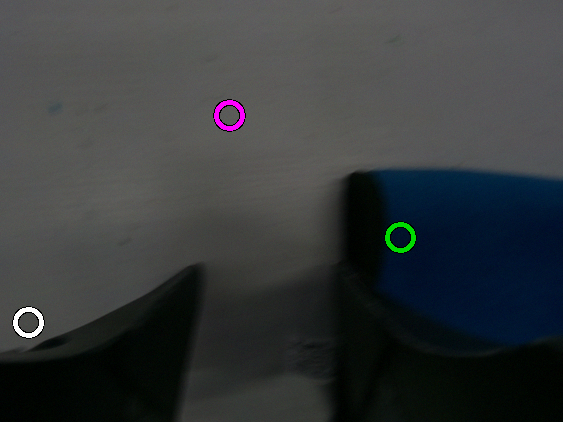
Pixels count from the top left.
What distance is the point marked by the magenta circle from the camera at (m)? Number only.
0.155

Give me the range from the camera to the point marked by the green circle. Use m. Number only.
0.147

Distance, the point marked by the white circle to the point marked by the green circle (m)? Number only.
0.159

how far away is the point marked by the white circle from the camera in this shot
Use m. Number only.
0.140

